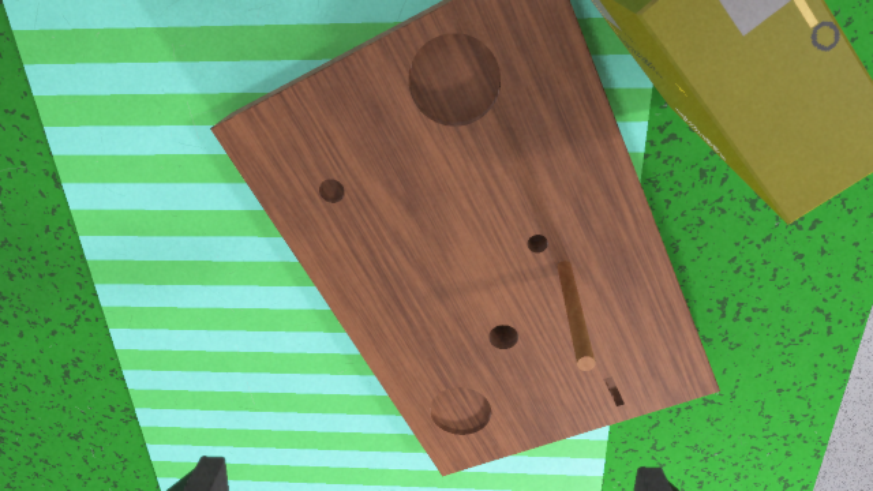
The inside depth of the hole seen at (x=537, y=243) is 11 mm.
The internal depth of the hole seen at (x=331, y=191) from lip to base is 6 mm.
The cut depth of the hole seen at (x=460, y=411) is 4 mm.
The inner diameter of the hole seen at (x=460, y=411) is 31 mm.
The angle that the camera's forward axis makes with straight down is 28°.
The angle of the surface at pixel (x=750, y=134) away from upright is 90°.
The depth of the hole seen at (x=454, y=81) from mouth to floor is 6 mm.
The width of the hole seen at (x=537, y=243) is 9 mm.
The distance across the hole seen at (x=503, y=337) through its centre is 14 mm.
